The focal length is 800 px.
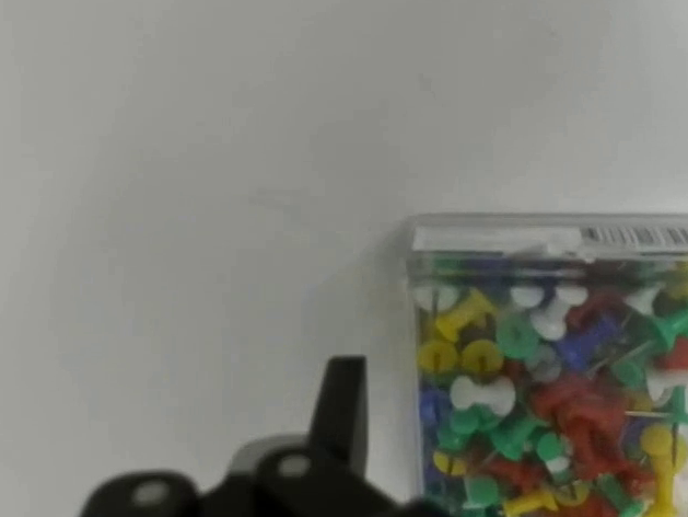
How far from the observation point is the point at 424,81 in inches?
6.37

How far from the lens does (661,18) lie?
0.490ft

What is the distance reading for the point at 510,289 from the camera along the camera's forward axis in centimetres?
16.4

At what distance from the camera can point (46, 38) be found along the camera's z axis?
0.556 feet

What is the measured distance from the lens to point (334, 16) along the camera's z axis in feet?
0.52

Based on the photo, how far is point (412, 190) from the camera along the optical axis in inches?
6.83

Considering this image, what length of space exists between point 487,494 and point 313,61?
0.10m

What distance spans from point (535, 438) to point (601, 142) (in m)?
0.07

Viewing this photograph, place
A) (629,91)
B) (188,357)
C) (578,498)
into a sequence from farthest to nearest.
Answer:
(188,357), (578,498), (629,91)

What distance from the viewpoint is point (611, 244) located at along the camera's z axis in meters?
0.17

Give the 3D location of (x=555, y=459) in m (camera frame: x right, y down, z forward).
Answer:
(0.048, 0.046, 0.178)

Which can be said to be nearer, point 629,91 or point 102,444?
point 629,91

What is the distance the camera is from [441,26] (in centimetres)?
15.6

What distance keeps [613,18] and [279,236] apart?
8.4 centimetres

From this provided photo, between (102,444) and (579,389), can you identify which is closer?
(579,389)

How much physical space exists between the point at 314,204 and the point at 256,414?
6.3 centimetres

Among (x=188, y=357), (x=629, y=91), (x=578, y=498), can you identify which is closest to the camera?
(x=629, y=91)

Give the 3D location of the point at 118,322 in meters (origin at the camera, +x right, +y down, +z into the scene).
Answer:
(-0.054, 0.016, 0.201)

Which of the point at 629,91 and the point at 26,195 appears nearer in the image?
the point at 629,91

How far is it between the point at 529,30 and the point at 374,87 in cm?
3.3

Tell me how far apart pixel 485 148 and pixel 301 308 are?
0.06m

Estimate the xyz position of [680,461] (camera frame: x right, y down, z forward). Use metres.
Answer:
(0.078, 0.047, 0.176)

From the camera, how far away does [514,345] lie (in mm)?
168
